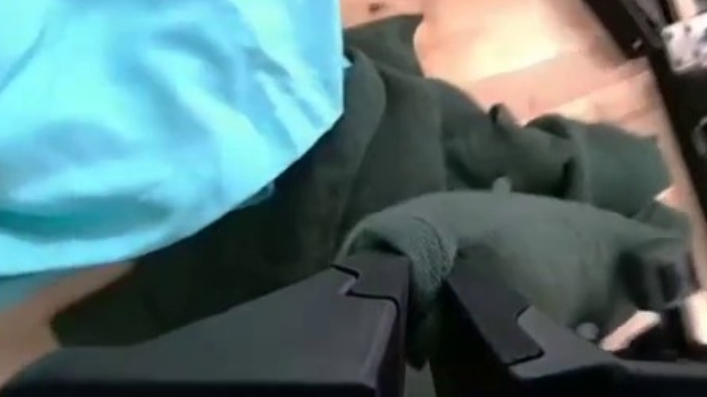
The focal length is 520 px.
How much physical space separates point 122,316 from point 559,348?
0.228m

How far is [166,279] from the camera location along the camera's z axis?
25.1 cm

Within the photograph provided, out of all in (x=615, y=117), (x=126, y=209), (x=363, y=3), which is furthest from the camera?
(x=615, y=117)

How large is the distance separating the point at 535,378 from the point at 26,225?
18.1 centimetres

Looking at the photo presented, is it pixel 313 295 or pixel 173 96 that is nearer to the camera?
pixel 313 295

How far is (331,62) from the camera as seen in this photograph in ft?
0.796

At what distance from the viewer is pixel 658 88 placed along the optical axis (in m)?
0.566

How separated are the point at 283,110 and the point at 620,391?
19.9 cm

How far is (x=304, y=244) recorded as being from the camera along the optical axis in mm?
251

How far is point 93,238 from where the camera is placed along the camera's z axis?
0.185m

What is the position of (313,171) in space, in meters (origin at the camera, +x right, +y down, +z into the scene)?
(-0.019, -0.013, 0.254)

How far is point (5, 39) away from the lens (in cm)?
17.7

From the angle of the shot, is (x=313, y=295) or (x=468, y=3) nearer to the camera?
(x=313, y=295)

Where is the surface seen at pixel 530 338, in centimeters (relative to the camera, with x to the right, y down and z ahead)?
(2.2, 1.7, 6.5)

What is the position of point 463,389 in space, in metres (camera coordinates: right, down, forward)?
(0.015, 0.026, 0.072)

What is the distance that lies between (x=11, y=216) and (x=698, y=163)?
0.635 m

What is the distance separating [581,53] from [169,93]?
0.430 meters

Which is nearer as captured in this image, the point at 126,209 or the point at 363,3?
the point at 126,209

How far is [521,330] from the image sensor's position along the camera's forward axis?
0.066 meters

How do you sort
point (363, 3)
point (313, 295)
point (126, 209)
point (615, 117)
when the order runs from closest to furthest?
1. point (313, 295)
2. point (126, 209)
3. point (363, 3)
4. point (615, 117)

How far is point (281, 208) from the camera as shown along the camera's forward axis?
0.253 m

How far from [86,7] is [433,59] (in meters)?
0.246

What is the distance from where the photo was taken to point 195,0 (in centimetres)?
21.2
